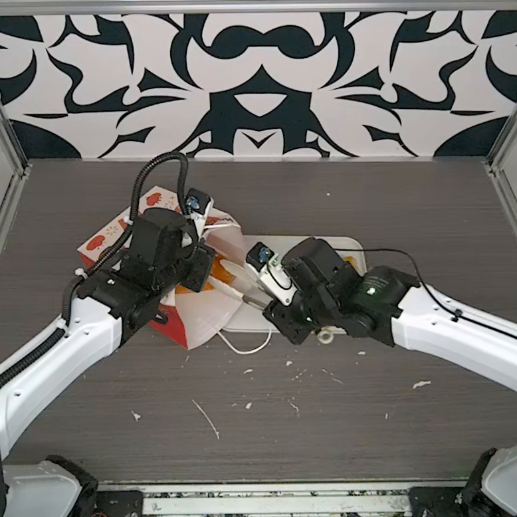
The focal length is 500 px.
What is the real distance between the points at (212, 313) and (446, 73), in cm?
72.1
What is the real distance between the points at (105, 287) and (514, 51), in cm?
96.1
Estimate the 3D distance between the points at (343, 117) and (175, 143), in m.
0.411
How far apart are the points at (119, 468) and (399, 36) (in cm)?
95.5
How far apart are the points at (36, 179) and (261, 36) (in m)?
0.640
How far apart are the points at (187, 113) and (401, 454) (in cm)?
80.7
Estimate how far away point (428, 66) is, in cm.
108.2
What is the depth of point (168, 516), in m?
0.762
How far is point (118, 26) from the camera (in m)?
1.008
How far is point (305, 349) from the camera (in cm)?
92.5
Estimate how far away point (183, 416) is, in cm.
85.2
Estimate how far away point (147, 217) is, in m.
0.627
